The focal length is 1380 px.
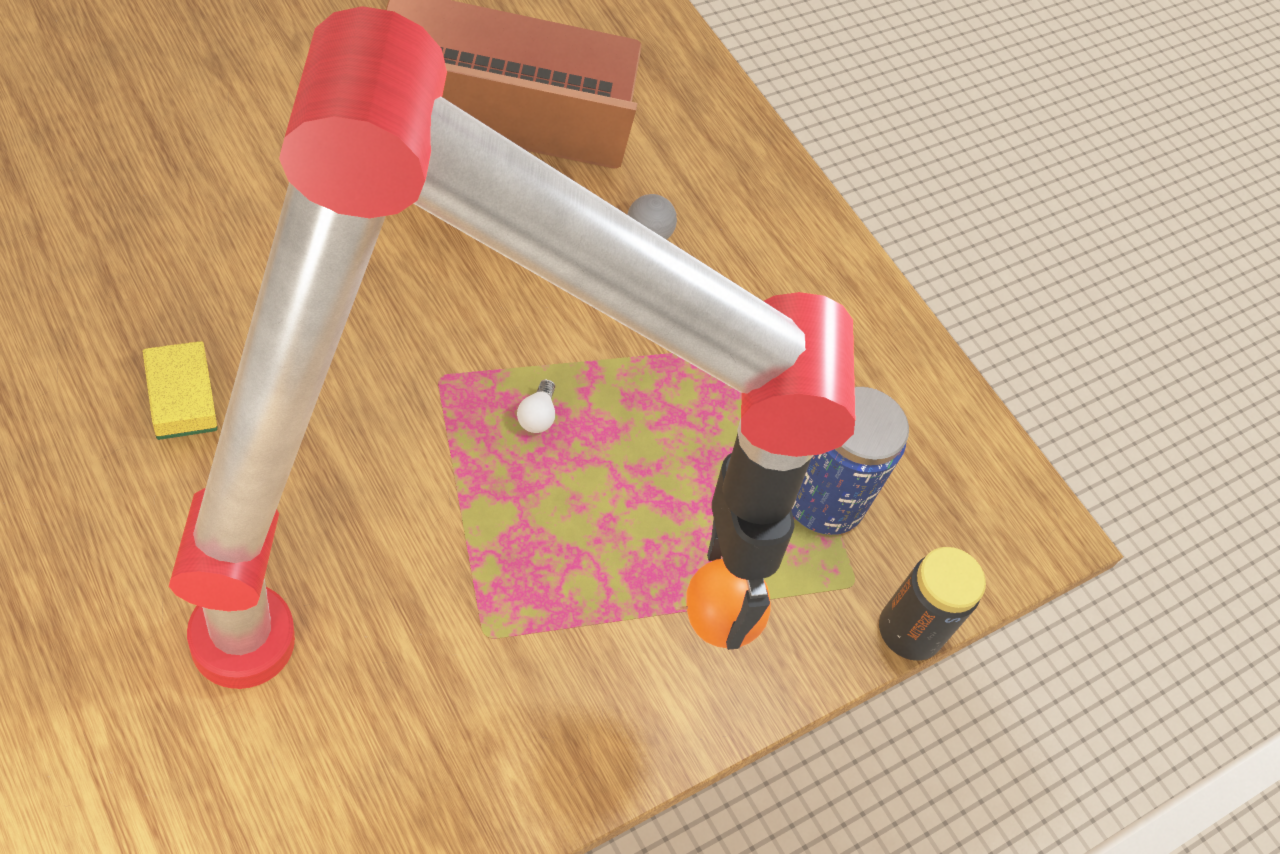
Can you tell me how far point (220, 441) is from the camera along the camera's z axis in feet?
3.099

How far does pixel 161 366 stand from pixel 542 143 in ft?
1.656

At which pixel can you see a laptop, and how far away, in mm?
[540, 60], 1692 mm

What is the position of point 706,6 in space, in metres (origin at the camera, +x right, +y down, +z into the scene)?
(0.149, -0.940, 3.093)

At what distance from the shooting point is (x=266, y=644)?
1220 mm

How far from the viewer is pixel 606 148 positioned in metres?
1.570

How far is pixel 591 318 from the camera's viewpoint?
4.961 ft

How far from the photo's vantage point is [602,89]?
5.518 ft

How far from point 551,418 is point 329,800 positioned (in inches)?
16.92

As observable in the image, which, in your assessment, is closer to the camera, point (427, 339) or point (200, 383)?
point (200, 383)

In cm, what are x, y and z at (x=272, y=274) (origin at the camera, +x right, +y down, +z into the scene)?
(-20.5, -8.5, 77.3)

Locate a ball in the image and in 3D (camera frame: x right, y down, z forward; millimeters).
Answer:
(654,214), at (16, -236, 1536)

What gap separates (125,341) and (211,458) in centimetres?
16.5

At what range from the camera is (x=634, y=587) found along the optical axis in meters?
1.347

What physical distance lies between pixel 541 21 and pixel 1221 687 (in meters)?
1.615

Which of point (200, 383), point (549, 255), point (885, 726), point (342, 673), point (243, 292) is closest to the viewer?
point (549, 255)

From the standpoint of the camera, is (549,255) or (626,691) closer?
(549,255)

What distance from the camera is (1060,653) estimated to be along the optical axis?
2367 millimetres

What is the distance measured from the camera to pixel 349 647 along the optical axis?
1268 millimetres
